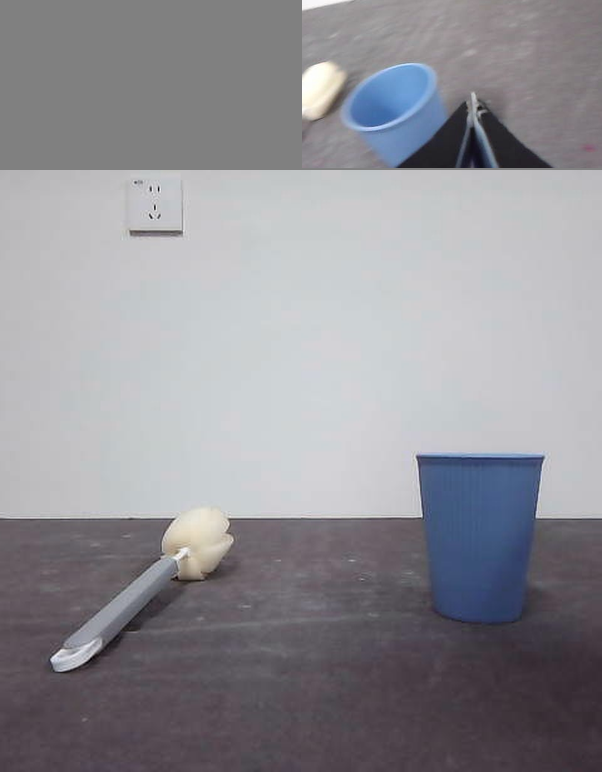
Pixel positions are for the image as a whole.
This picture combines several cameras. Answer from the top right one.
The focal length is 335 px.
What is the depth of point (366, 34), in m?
0.677
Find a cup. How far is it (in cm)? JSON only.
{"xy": [394, 108], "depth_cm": 33.6}
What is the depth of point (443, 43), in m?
0.553
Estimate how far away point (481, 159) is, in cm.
10.7
